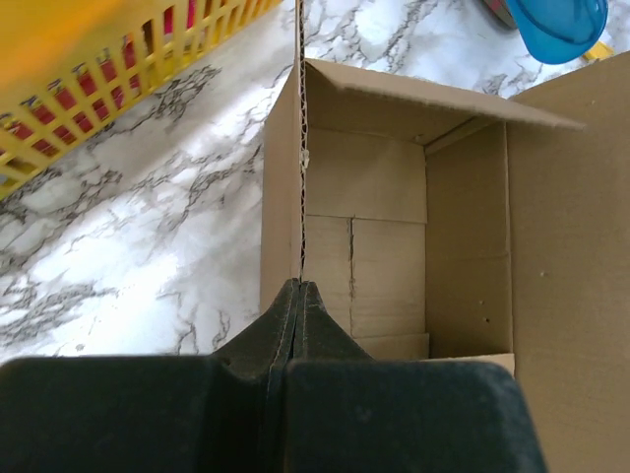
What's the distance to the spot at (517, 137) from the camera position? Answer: 10.4 inches
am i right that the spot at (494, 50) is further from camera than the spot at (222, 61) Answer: yes
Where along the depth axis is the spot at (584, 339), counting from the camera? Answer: 8.7 inches
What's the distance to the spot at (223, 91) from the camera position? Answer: 13.0 inches
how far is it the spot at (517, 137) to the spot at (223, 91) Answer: 9.3 inches
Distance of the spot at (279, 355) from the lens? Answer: 3.1 inches
